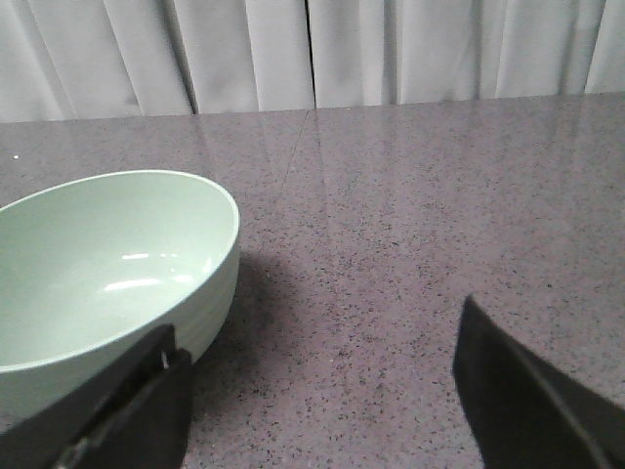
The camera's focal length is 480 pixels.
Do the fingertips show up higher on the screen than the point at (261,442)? yes
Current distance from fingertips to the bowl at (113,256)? 32.0 cm
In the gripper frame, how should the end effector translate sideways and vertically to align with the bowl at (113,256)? 16.4 cm to the left; 9.2 cm down
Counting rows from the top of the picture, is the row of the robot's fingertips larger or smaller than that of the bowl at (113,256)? larger
